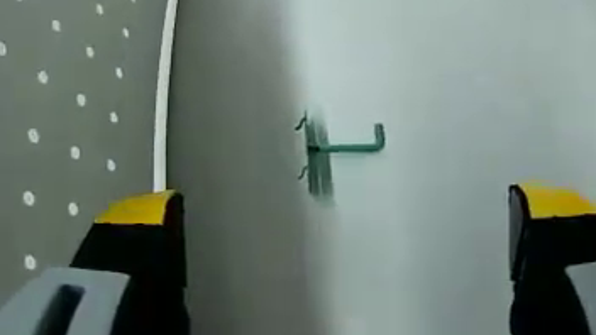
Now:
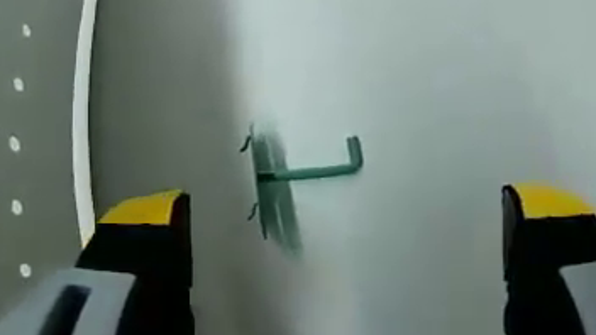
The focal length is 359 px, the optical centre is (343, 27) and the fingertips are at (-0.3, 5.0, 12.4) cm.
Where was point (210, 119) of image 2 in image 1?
[271, 104]
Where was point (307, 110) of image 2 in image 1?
[346, 101]
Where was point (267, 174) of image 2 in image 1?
[314, 146]
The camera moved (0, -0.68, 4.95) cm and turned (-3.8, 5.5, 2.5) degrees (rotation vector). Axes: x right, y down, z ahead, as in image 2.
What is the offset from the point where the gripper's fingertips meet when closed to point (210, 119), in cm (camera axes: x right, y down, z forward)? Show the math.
Same point in image 1: (271, 104)
Lens distortion: too large to triangulate
Estimated depth ≈ 14.6 cm
Right of the camera ≈ -5.8 cm
Down from the camera ≈ 4.0 cm
Offset = (right, down, depth) − fingertips = (-5.8, 4.0, 14.6) − (-0.3, 5.0, 12.4) = (-5.5, -1.0, 2.2) cm
Between the fingers? no
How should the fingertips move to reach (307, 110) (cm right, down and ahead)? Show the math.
Same point in image 1: (346, 101)
Lens distortion: small
With the camera's turn undone = (346, 101) rotated by (3.8, -5.5, -2.5) degrees = (314, 77)
Shift in y = 77 − 110 = -33 px
Pixels from centre = 77 − 27 = 50 px
Depth = (focal length × move down − pixels from centre × move ahead) ÷ shift = (359 × (-0.68) − 50 × 4.95) ÷ (-33) = (-244.12 − 247.5) ÷ (-33) = -491.62 ÷ (-33) = 14.9 cm
Right of the camera = (x − centre x) × depth ÷ focal length = (307 − 343) × 14.9 ÷ 359 = -1.5 cm
Down from the camera = (y − centre y) × depth ÷ focal length = (110 − 27) × 14.9 ÷ 359 = 3.4 cm
Offset = (right, down, depth) − fingertips = (-1.5, 3.4, 14.9) − (-0.3, 5.0, 12.4) = (-1.2, -1.6, 2.5) cm
Between the fingers? no
